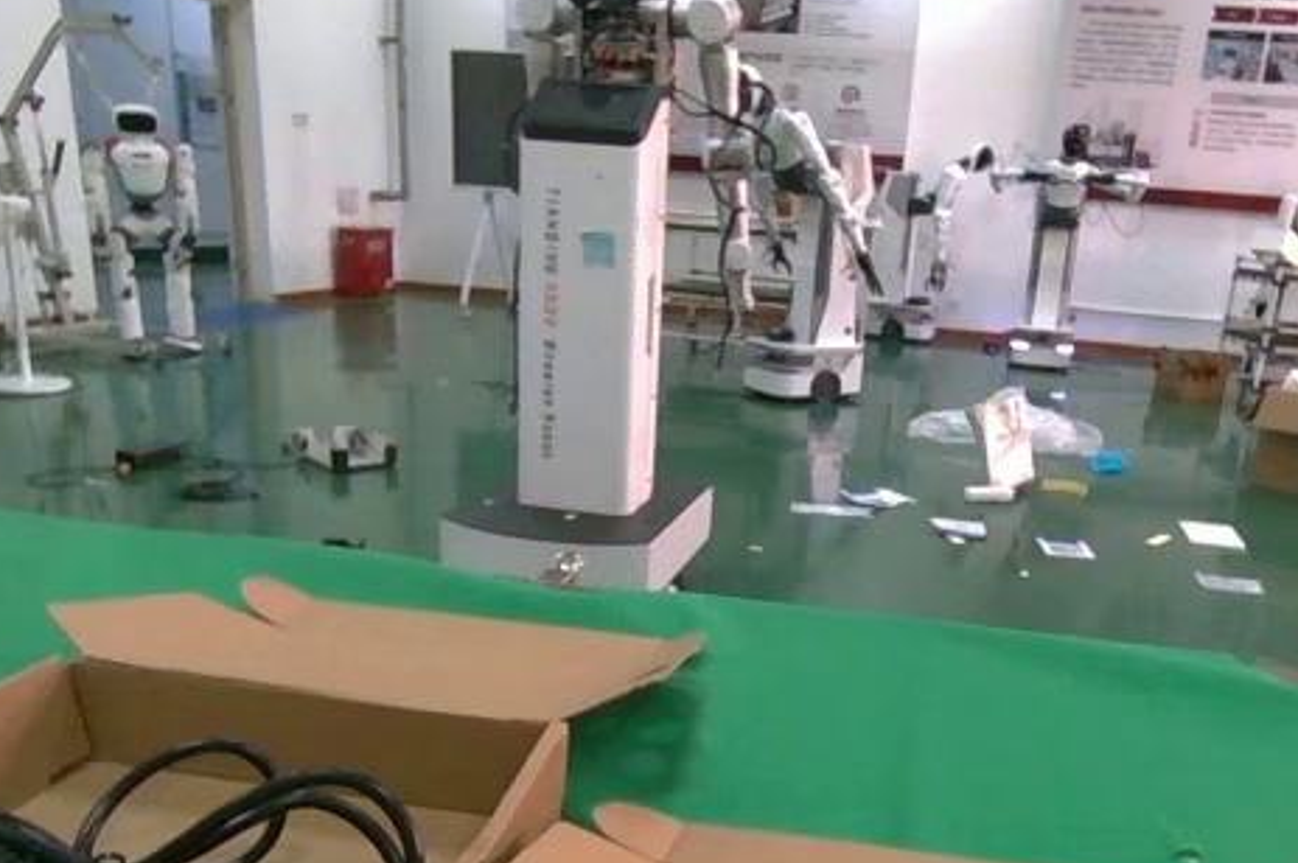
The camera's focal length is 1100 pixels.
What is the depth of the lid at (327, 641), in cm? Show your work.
Physical span ≈ 30.9 cm
Endpoints: (58, 605), (646, 685)
Apparent span = sqrt((646 - 58)^2 + (685 - 605)^2) = 593 px
Distance from the camera = focal length * physical span / apparent span = 1100 * 30.9 / 593 = 57.3 cm
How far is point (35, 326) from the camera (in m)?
5.268
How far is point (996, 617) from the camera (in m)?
3.005
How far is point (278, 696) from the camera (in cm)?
50.7
